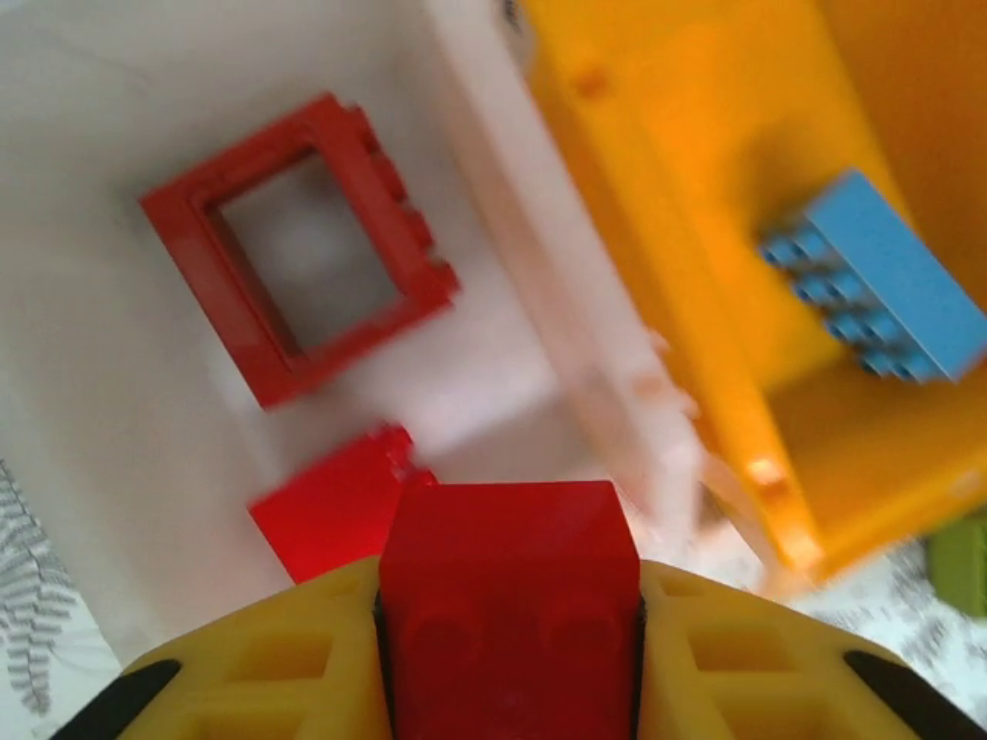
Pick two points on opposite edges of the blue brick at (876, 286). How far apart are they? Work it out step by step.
True size: about 6.5 cm
Endpoints: (808, 209), (958, 380)
Size in pixels = sqrt((958 - 808)^2 + (380 - 209)^2) = 227 px
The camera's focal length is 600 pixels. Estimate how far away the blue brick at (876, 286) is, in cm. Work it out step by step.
Distance = focal length * true size / size in pixels = 600 * 6.5 / 227 = 17.2 cm
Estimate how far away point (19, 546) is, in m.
0.189
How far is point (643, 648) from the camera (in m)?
0.066
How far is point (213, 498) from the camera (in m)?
0.156
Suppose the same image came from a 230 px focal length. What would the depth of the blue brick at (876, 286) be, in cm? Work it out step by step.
Distance = focal length * true size / size in pixels = 230 * 6.5 / 227 = 6.6 cm
